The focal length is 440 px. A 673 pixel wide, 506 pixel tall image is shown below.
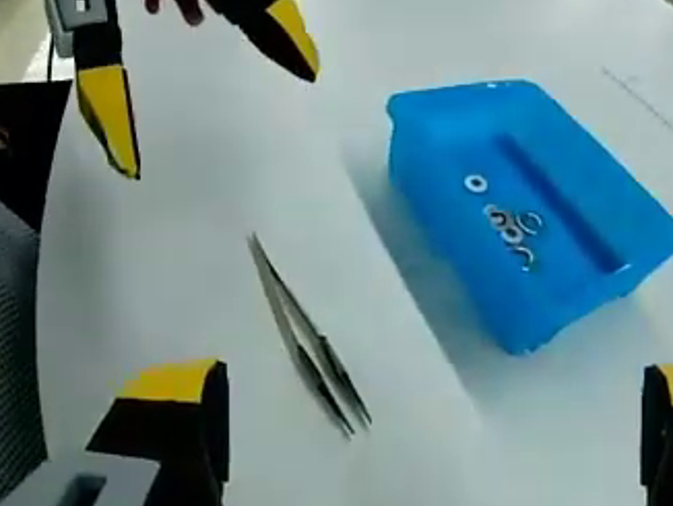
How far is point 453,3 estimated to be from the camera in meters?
0.490

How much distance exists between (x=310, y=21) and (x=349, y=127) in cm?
19.3

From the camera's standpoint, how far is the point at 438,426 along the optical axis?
189 millimetres

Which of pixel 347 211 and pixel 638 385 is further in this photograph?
pixel 347 211

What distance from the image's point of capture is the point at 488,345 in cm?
21.4

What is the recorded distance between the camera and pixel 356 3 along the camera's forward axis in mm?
466

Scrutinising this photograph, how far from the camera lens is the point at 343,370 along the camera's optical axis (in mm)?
205

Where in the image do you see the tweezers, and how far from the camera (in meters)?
[308,339], 0.216 meters

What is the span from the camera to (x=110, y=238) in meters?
0.245

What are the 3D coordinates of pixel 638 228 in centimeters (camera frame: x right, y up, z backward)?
(18.1, 0.9, -21.9)

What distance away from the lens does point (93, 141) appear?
0.969 ft

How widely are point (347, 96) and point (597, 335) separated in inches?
10.22

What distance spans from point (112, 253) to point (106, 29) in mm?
129

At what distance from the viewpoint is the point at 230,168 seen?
11.20 inches

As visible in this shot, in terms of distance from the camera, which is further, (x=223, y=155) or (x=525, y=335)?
(x=223, y=155)

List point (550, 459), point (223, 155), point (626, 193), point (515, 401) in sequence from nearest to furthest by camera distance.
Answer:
point (550, 459), point (515, 401), point (626, 193), point (223, 155)

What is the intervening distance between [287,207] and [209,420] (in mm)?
185

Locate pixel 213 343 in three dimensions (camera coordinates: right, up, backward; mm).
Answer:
(-63, -47, -212)
